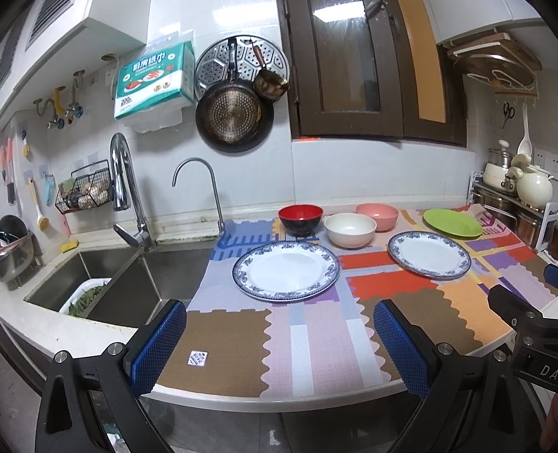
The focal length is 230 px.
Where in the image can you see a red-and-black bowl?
(301, 218)

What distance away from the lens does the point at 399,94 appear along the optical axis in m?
0.51

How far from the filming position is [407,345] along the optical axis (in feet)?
0.23

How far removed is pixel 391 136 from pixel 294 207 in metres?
0.39

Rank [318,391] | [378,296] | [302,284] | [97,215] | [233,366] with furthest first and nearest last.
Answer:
[97,215] > [302,284] > [378,296] > [233,366] > [318,391]

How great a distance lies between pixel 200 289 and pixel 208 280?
3.1 centimetres

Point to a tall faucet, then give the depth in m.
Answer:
(122,192), 0.390 m

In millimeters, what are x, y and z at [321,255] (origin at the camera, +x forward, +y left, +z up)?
(472, -90, -61)

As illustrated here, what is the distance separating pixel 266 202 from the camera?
68.8 centimetres

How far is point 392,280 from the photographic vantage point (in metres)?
0.38

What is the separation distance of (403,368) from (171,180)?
73.1 centimetres

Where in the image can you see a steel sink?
(109, 272)

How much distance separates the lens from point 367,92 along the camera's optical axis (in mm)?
583

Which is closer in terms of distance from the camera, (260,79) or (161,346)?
(161,346)

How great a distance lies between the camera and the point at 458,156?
24.08 inches

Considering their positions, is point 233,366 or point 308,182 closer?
point 233,366

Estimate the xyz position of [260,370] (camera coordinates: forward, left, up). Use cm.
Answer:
(24.2, 2.4, -18.0)

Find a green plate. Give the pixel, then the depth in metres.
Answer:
[451, 223], 0.567 metres

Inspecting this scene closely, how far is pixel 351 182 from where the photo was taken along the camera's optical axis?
665mm

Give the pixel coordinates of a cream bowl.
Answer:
[350,230]

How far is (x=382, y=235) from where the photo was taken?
1.799 ft

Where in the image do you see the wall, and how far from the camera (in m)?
[253,175], 0.655 m

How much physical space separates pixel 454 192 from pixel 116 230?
1159mm
